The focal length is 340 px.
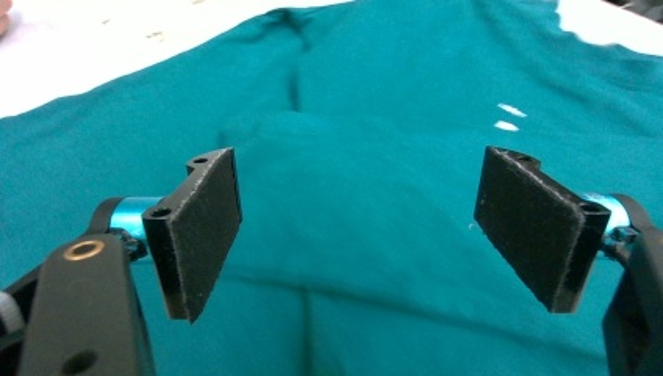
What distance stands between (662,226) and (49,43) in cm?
43.2

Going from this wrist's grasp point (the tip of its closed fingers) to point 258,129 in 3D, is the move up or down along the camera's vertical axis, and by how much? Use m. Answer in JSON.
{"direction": "up", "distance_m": 0.043}

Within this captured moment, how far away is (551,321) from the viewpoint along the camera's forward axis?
14.7cm

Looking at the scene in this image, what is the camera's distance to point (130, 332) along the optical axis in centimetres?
4.8

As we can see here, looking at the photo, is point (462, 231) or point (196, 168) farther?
point (462, 231)

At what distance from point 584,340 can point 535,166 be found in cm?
10.0

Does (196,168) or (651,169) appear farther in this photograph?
(651,169)

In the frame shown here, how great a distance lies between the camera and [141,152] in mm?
203

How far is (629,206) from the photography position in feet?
0.262

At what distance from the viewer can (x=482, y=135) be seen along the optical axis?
0.211 meters

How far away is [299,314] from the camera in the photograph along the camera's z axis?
146 mm

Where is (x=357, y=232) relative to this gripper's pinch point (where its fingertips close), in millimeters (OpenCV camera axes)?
(4, 16, 57)

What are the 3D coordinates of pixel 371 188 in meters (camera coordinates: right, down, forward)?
(0.022, 0.001, 0.185)

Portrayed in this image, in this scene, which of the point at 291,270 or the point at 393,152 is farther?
the point at 393,152

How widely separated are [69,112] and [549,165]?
305mm

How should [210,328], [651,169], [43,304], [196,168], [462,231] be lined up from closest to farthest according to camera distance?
[43,304]
[196,168]
[210,328]
[462,231]
[651,169]

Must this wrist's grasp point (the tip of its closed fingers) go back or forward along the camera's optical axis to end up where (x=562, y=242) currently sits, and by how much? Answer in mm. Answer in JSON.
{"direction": "back", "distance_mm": 36}

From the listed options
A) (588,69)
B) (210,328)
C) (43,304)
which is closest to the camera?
(43,304)

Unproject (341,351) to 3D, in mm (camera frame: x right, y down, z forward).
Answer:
(4, 67, 138)

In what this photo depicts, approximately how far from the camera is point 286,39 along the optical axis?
27.0 cm

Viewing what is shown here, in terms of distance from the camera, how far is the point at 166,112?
0.224m

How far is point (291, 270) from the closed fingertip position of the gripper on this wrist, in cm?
6.0

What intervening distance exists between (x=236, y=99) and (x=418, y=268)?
16.0 centimetres

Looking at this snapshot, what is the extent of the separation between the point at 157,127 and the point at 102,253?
17.6 cm

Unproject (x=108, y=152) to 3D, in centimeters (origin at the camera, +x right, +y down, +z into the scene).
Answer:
(-13.3, -2.1, 20.2)

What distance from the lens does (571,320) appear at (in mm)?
147

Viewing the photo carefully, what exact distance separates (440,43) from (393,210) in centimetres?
16.3
